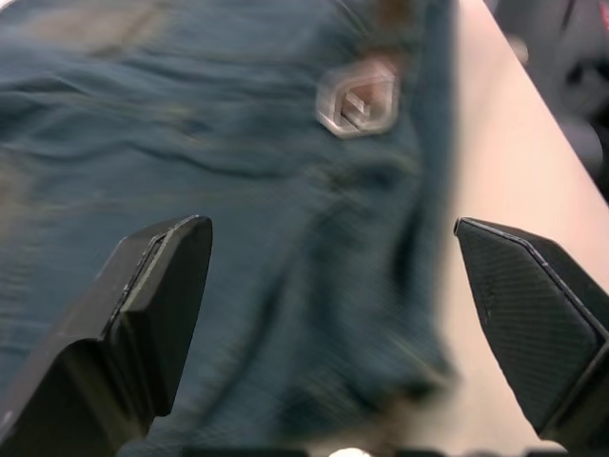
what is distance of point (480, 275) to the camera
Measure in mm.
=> 91 millimetres
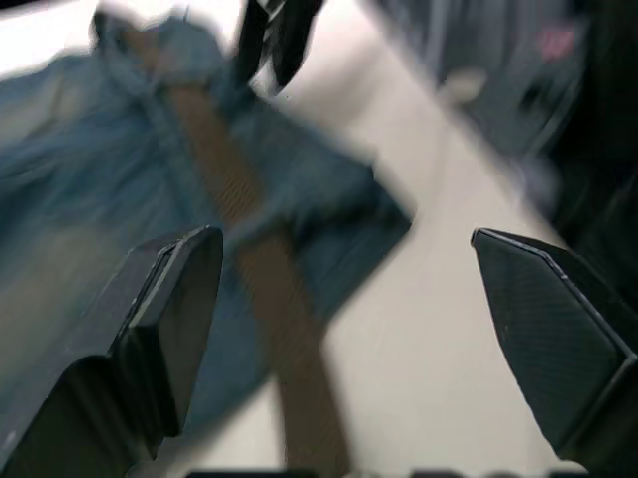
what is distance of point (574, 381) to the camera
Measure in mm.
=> 64 millimetres
